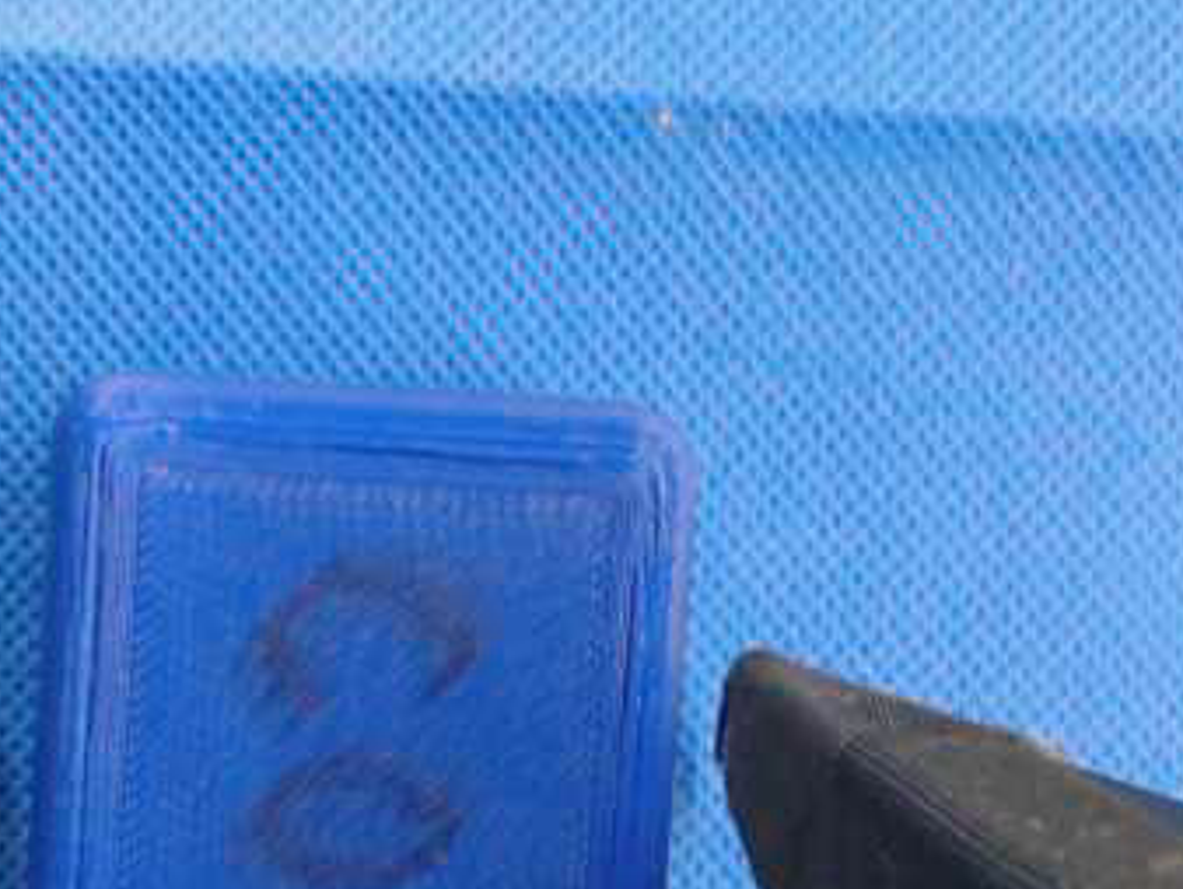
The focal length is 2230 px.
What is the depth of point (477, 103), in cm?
17.3
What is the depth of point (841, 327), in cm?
17.6
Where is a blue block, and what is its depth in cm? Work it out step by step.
Pixel: (372, 631)
Opposite edges: (46, 697), (672, 733)
Apparent size = √((672 − 46)² + (733 − 697)²) = 627 px
Real size ≈ 4.1 cm
Depth = focal length × real size / apparent size = 2230 × 4.1 / 627 = 14.6 cm
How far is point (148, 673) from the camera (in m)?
0.146
